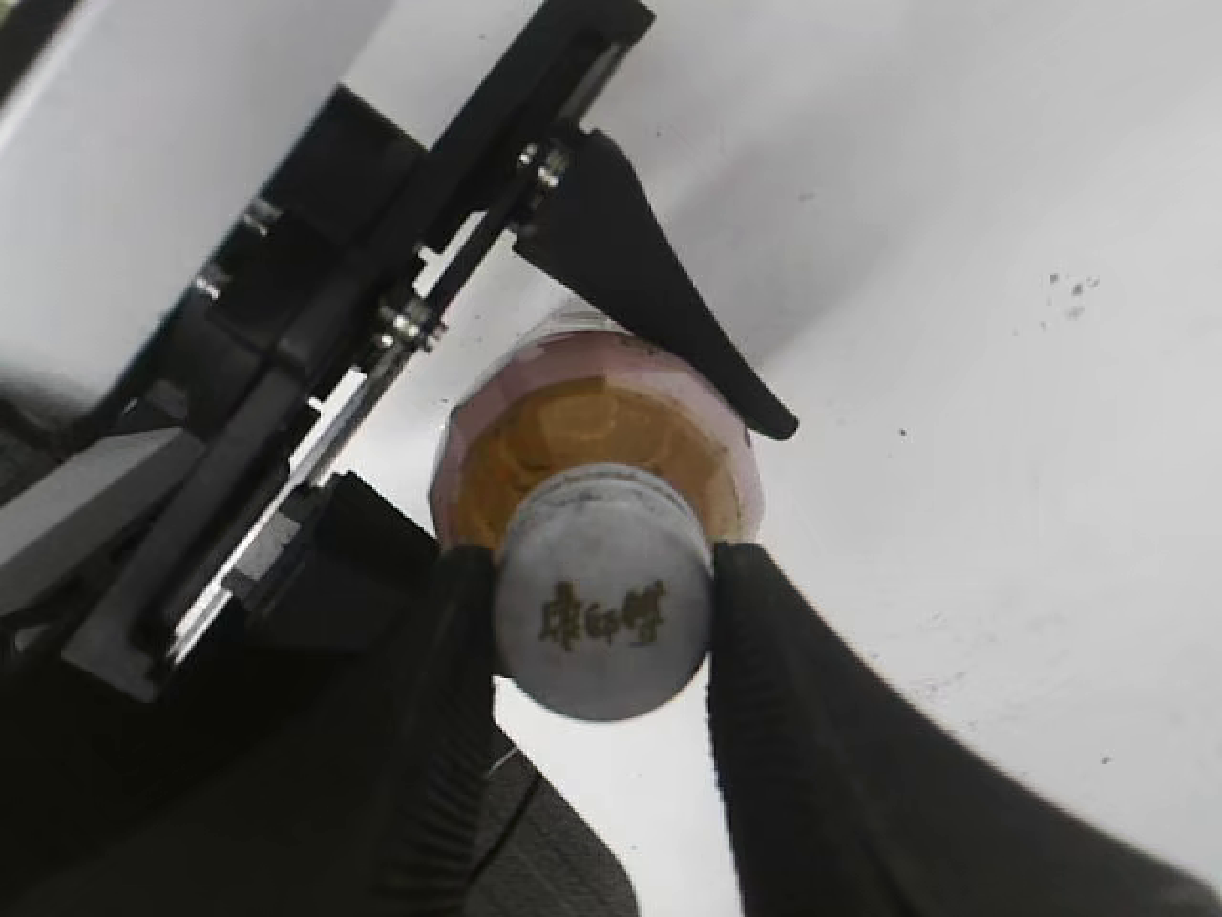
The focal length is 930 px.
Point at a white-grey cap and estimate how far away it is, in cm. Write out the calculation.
Pixel: (604, 583)
Endpoints: (602, 465), (602, 719)
Size in pixels = 719 − 465 = 254 px
Actual size ≈ 3.5 cm
Distance from the camera = focal length × actual size ÷ size in pixels = 930 × 3.5 ÷ 254 = 12.8 cm
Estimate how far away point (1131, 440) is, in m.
0.339
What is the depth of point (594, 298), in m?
0.188
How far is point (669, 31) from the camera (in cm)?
32.0
